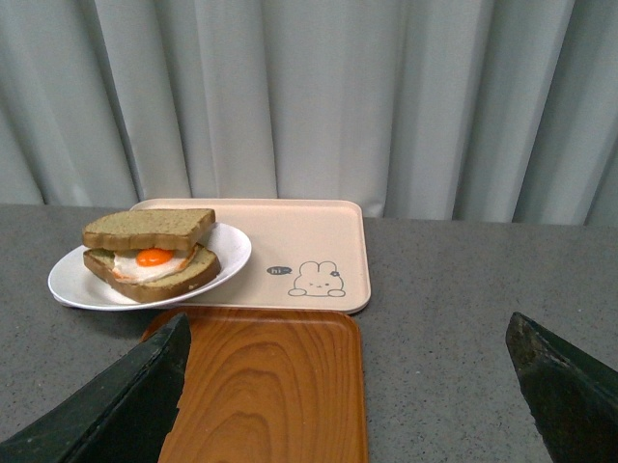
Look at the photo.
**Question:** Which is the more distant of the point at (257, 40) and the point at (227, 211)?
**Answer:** The point at (227, 211)

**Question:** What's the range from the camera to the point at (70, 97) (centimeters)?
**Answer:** 57 cm

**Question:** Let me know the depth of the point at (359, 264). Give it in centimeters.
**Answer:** 51 cm

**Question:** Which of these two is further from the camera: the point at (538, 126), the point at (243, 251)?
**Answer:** The point at (538, 126)

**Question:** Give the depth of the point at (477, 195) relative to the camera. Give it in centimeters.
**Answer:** 63 cm

